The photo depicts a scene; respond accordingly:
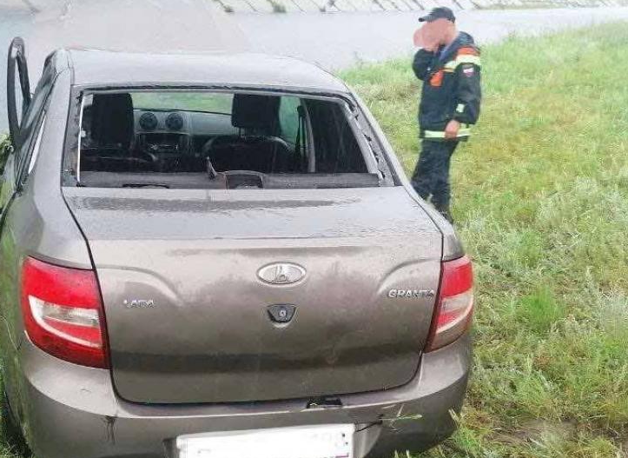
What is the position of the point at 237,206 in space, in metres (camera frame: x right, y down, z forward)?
(-0.24, -0.07, 2.16)

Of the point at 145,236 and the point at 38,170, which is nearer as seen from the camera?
the point at 145,236

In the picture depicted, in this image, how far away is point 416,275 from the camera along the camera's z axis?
213 centimetres

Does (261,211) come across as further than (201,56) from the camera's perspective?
No

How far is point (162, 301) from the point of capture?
1858 mm

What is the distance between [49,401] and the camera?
189 cm

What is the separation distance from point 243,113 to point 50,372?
6.50ft

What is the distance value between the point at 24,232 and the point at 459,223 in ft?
12.9

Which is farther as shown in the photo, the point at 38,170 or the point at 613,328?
the point at 613,328

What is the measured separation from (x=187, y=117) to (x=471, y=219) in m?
2.34

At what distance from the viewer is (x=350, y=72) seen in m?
13.9

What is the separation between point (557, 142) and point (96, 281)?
7.09m

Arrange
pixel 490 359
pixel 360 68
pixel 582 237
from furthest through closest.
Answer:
1. pixel 360 68
2. pixel 582 237
3. pixel 490 359

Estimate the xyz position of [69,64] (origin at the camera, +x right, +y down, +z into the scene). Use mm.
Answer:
(-1053, -709, 2926)

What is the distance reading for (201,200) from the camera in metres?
2.18

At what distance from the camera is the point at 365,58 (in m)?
17.6

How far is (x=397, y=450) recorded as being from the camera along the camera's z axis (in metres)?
2.26

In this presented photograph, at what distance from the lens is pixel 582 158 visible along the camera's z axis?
7253mm

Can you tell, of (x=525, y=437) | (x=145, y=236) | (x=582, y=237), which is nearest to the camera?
(x=145, y=236)

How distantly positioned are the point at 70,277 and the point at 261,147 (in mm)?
1654

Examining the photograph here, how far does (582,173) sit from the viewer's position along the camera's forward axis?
679 cm

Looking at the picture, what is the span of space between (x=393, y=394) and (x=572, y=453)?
3.60 feet

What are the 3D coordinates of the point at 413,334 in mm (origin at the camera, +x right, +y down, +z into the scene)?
(292, 314, 2163)
